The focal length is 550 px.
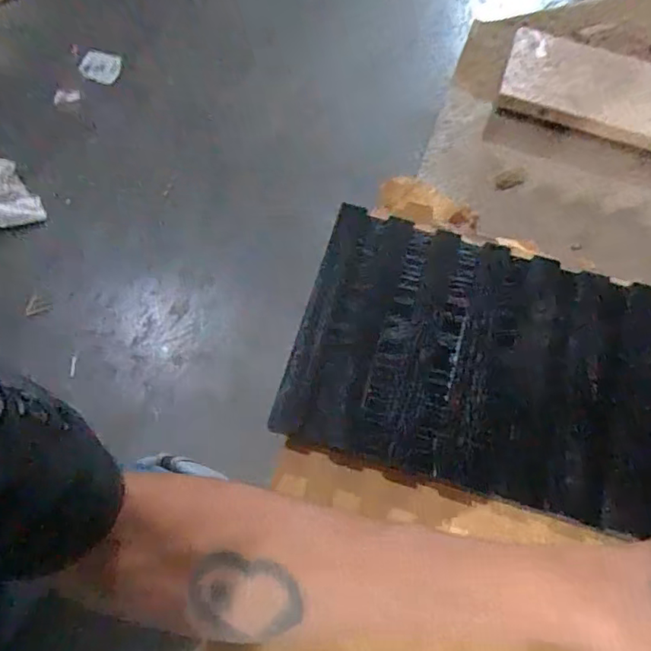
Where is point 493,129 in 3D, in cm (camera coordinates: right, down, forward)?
(16.3, -19.0, 53.7)

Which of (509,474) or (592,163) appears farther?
(592,163)

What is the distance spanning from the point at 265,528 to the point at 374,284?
186 millimetres

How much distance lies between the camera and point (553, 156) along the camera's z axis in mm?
525

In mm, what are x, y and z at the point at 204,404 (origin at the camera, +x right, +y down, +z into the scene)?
(-168, 109, 769)

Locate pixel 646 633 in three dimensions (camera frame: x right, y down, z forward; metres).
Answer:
(0.128, 0.123, 0.221)

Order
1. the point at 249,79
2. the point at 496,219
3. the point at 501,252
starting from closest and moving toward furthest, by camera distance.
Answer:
the point at 501,252 < the point at 496,219 < the point at 249,79

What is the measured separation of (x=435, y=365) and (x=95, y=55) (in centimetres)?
83.4

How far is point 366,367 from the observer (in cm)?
37.8

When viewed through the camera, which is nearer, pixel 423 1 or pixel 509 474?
pixel 509 474

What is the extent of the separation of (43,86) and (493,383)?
933 millimetres

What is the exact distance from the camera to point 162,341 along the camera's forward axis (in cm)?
80.0

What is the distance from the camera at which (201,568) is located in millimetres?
284

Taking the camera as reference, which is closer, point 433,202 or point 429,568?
point 429,568

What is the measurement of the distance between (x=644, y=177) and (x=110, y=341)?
0.69 metres

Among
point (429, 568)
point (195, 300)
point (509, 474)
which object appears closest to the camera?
point (429, 568)

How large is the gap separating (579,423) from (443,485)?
99mm

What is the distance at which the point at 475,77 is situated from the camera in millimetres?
571

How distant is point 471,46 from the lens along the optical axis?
0.57 meters

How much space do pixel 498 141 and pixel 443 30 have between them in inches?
27.07

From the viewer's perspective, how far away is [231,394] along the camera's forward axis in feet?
2.55

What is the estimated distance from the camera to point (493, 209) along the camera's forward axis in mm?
517

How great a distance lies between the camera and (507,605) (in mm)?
246
